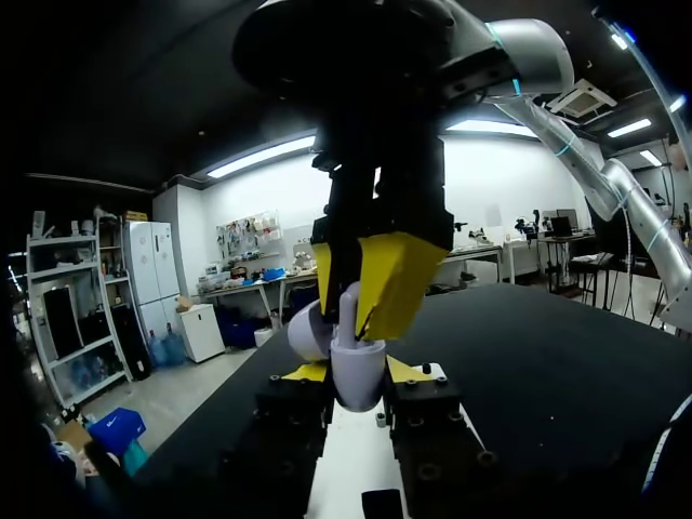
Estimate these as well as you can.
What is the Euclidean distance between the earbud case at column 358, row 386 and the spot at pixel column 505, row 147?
About 4.09 meters
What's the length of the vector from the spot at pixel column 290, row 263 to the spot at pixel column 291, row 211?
About 0.74 meters
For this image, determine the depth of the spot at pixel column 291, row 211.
About 3.07 meters
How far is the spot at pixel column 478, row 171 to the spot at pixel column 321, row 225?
About 3.51 meters
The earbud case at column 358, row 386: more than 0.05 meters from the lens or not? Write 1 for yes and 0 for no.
1
